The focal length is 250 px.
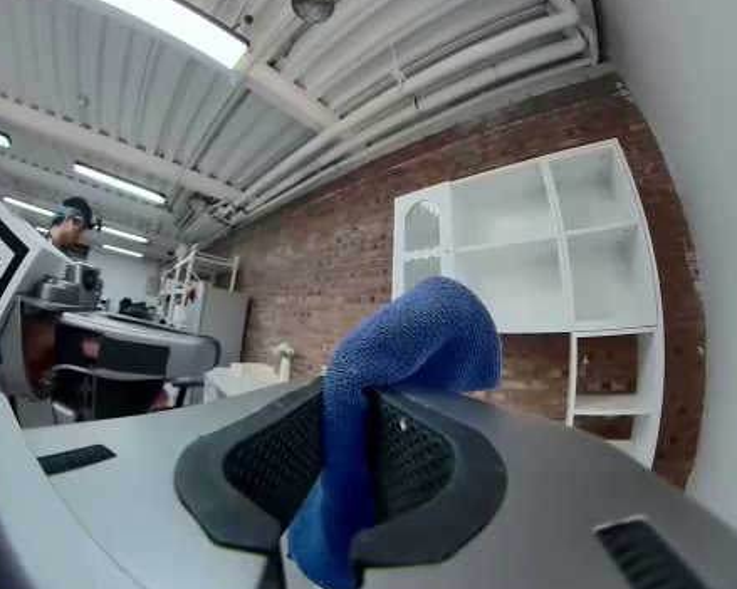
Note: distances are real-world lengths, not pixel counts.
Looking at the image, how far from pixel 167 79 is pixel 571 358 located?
2924mm

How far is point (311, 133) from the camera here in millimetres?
1916

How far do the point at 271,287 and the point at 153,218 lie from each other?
3.464 meters

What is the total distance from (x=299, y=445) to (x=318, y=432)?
13 mm

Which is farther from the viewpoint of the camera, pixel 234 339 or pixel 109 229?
pixel 109 229

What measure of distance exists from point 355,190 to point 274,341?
153.3 cm

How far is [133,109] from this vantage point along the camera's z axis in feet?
4.613

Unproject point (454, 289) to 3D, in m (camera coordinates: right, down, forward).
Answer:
(0.037, -0.002, 0.109)

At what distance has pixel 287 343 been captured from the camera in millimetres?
2129

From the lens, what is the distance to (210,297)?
2.314m

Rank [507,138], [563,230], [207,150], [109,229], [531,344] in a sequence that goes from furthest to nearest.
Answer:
[109,229] → [207,150] → [507,138] → [531,344] → [563,230]

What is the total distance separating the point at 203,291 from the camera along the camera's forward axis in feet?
7.427

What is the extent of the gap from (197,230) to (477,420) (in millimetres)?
4881

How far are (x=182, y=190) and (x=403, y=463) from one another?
4.270 metres

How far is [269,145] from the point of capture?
208.4cm

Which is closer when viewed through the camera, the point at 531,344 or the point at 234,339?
the point at 531,344

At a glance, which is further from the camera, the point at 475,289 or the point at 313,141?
the point at 313,141

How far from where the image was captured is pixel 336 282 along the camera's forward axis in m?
1.858

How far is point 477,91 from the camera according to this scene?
1090 mm

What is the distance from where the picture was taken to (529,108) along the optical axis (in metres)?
1.068

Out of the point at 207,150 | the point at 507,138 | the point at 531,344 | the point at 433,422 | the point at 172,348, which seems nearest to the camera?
the point at 433,422

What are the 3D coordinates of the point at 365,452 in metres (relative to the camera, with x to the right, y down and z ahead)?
(-0.001, 0.067, 0.102)

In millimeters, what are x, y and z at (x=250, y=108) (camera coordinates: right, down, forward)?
(-963, -1528, 1618)
